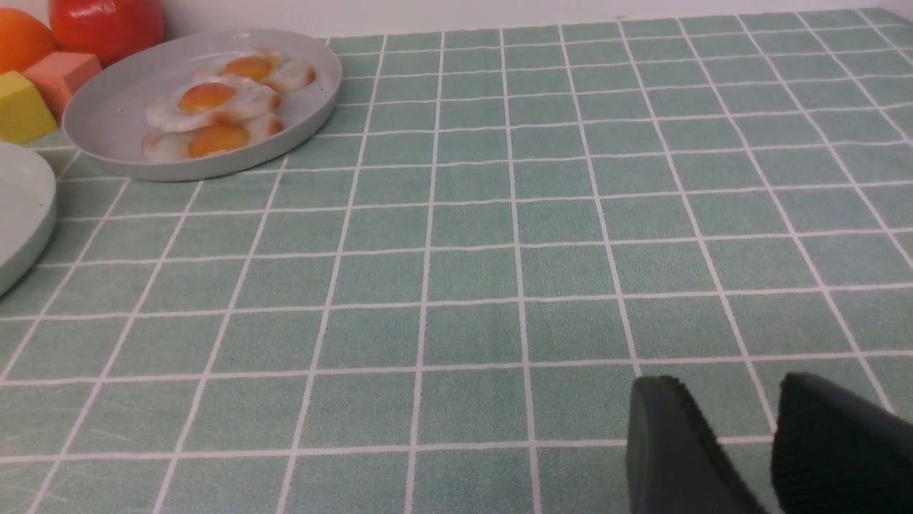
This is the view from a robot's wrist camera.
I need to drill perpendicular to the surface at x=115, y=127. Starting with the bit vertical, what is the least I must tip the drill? 7 deg.
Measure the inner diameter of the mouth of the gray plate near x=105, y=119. 0.175 m.
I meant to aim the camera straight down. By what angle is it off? 48 deg.
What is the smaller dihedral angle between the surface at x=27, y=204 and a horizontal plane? 9 deg.
